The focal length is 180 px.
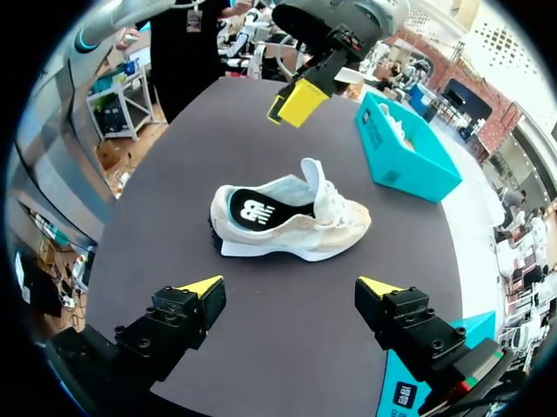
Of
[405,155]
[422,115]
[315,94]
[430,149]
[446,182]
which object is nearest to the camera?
[315,94]

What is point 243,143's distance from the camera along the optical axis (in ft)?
1.46

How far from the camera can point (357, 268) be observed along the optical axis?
0.33m

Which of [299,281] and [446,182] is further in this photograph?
[446,182]

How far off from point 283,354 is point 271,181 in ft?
1.12

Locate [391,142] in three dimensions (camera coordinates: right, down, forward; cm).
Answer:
(25.2, -18.1, 38.9)

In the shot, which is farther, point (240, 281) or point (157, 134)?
point (157, 134)

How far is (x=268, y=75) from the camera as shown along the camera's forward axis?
5.676ft

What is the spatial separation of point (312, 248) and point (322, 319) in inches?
5.04

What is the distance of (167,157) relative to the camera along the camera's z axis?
37.9 centimetres

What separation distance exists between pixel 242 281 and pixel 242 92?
700mm

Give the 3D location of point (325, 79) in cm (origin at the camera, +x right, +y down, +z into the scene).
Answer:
(3.1, -12.4, 13.4)

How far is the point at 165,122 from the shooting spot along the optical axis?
1513 millimetres

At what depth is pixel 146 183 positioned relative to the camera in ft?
1.09

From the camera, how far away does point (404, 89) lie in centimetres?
346.6

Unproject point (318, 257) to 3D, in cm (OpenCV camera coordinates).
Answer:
(4.8, 7.7, 31.3)

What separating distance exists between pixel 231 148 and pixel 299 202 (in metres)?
0.26

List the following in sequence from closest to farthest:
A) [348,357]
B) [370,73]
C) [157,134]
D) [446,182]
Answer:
1. [348,357]
2. [446,182]
3. [157,134]
4. [370,73]

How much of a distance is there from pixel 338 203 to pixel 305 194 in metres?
0.06

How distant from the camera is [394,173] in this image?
1.385ft

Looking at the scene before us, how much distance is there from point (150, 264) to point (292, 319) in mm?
274

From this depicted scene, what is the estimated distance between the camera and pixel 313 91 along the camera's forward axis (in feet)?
0.46

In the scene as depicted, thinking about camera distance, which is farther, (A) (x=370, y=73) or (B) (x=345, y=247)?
(A) (x=370, y=73)
